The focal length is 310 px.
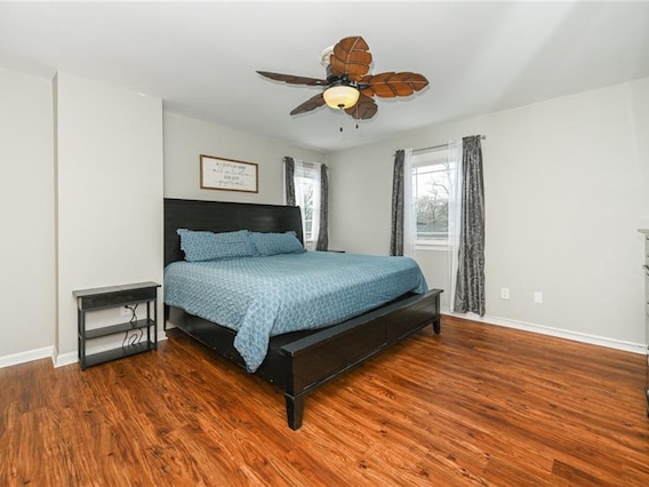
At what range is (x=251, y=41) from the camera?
2.16 metres

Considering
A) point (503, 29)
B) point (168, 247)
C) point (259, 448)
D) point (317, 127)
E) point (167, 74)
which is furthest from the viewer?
point (317, 127)

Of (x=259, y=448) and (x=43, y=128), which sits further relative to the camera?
(x=43, y=128)

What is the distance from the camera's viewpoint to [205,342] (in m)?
2.58

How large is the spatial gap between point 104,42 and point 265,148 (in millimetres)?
2453

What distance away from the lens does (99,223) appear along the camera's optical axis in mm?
2794

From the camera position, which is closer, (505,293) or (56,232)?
(56,232)

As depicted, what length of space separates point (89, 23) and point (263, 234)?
2.48 meters

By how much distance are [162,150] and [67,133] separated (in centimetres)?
80

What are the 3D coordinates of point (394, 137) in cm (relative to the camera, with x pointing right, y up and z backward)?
(103, 155, -449)

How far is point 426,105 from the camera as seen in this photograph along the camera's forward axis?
3.33 m

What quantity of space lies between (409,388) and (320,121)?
311 cm

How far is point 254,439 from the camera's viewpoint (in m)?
1.69

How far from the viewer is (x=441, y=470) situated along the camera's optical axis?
1.47m

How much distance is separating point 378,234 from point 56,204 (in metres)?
3.82

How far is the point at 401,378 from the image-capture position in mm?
2340

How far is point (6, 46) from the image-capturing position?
2227 millimetres

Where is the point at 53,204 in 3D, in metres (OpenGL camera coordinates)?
(-2.46, 0.36, -2.78)

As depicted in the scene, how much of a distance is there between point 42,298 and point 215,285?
1.71 m

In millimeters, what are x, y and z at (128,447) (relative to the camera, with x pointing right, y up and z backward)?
(-1031, -1073, -1615)

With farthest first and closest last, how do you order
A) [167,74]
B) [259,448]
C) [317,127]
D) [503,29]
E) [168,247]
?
1. [317,127]
2. [168,247]
3. [167,74]
4. [503,29]
5. [259,448]

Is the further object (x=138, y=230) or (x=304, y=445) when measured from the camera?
(x=138, y=230)

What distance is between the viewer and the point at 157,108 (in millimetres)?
3109
